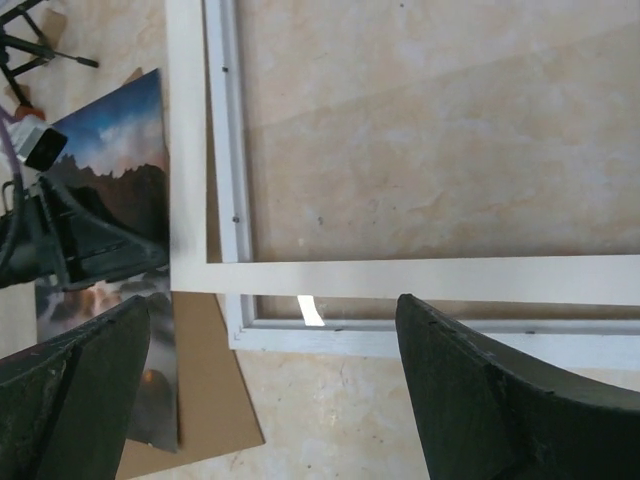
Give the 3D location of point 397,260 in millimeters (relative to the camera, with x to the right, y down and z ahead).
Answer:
(50, 13, 287)

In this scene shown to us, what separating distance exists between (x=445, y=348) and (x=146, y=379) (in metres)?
0.421

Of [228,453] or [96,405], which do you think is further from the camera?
[228,453]

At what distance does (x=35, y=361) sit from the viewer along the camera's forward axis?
0.081 meters

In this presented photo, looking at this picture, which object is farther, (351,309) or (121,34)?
(121,34)

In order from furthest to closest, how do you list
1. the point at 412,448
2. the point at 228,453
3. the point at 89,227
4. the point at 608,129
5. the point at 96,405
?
the point at 228,453 > the point at 89,227 > the point at 412,448 > the point at 608,129 > the point at 96,405

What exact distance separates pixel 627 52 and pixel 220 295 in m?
0.333

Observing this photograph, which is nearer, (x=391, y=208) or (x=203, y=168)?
(x=391, y=208)

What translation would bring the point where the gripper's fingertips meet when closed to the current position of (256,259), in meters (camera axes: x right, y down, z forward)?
(-0.039, -0.005, 0.223)

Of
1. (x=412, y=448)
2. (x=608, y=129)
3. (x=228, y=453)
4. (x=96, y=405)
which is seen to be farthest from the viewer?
(x=228, y=453)

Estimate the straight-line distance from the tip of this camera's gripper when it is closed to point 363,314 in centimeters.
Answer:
17.3

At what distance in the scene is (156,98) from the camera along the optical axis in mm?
443

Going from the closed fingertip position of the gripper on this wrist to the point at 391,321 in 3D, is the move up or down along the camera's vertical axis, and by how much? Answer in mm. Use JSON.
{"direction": "down", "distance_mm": 33}

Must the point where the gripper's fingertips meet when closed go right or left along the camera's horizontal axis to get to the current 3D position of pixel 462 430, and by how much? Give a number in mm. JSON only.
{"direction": "right", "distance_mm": 48}

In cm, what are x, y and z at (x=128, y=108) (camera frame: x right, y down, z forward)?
(-21.5, -14.8, 46.9)

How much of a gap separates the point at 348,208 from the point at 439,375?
22.4cm

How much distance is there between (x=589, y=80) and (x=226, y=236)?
26.6 centimetres

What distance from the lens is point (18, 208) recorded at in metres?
0.335

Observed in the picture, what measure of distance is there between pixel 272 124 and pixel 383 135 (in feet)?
0.335

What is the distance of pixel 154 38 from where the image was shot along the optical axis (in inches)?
17.66

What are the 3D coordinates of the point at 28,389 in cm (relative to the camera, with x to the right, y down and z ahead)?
(-5.1, 2.6, 7.1)

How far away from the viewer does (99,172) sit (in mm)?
498

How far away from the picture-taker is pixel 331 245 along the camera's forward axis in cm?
33.5

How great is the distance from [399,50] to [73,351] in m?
0.291

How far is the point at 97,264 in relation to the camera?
0.349 metres

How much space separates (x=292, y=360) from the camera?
0.353m

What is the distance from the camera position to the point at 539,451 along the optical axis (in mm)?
70
